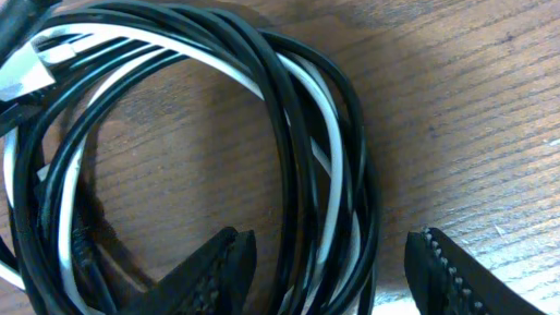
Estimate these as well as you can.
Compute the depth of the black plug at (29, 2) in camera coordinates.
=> 7 cm
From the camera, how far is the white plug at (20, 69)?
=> 10 cm
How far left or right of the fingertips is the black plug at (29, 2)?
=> Left: 6 cm
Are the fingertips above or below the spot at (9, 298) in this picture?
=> Above
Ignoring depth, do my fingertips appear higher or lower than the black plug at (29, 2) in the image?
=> Lower
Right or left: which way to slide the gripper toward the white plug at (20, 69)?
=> Left
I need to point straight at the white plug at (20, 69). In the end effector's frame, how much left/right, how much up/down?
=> Left: 9 cm, up: 4 cm
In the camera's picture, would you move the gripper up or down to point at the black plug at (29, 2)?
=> Up
